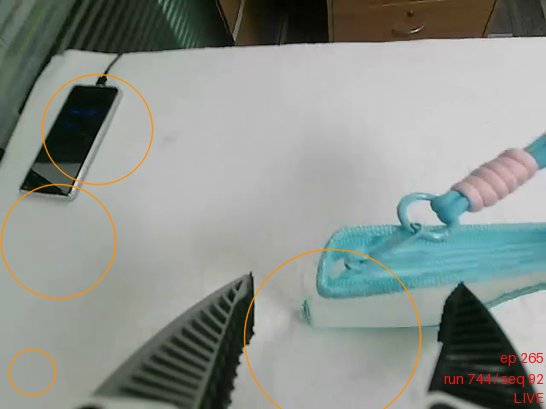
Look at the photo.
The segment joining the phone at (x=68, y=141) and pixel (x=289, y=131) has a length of 24 cm.
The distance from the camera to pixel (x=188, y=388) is 8 cm.
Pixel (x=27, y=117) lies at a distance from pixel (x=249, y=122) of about 26 cm.
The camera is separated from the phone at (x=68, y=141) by 43 cm.
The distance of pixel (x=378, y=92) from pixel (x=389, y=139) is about 5 cm.
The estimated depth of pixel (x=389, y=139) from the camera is 38 cm.
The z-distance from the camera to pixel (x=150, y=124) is 43 cm.
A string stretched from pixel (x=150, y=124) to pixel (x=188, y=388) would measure 38 cm.
